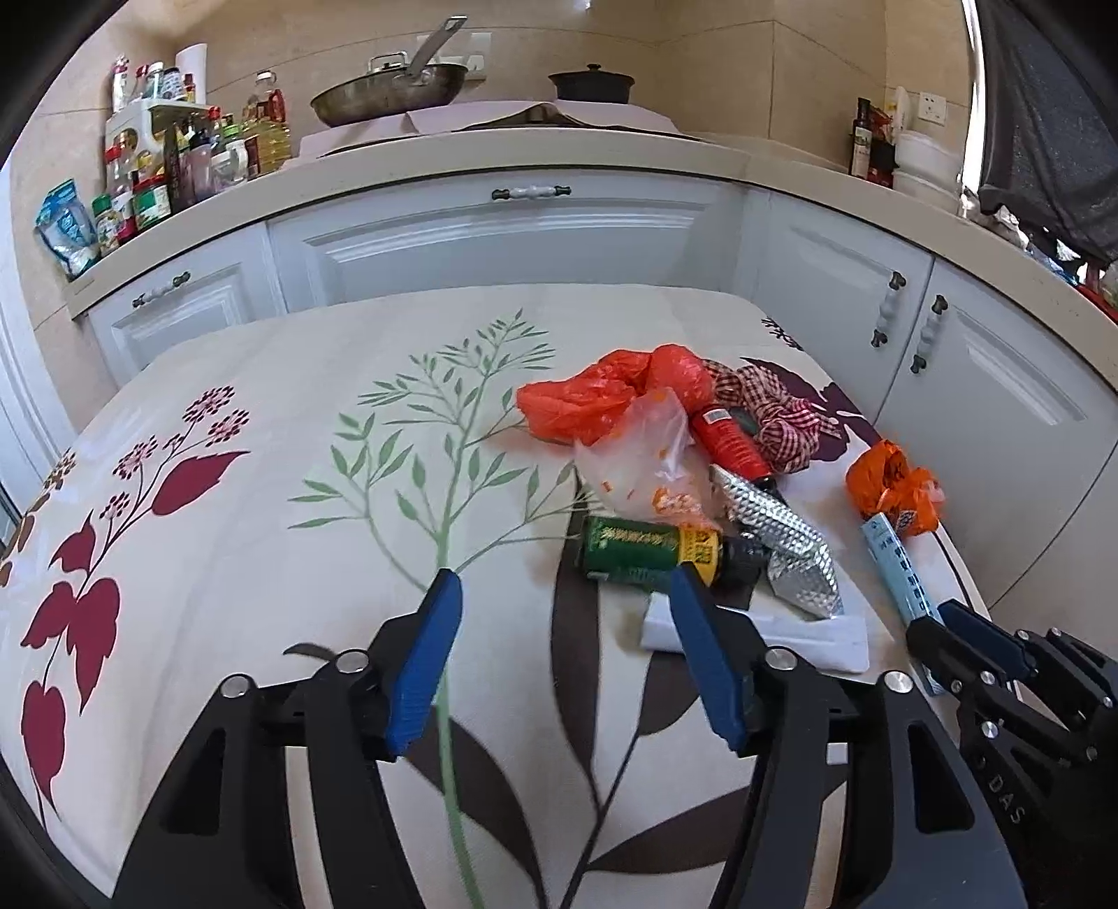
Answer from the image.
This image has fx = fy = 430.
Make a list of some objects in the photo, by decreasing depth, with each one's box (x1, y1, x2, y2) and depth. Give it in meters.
- red plastic bag: [579, 349, 651, 395], 0.208 m
- red plastic bag: [646, 344, 715, 415], 0.202 m
- orange plastic bag: [516, 345, 714, 445], 0.195 m
- red plastic bag: [516, 375, 637, 445], 0.195 m
- red bottle: [690, 405, 779, 495], 0.189 m
- red checkered cloth: [704, 360, 843, 473], 0.186 m
- orange plastic bag: [845, 439, 945, 537], 0.162 m
- clear plastic bag: [574, 389, 716, 527], 0.156 m
- silver foil packet: [711, 466, 843, 618], 0.147 m

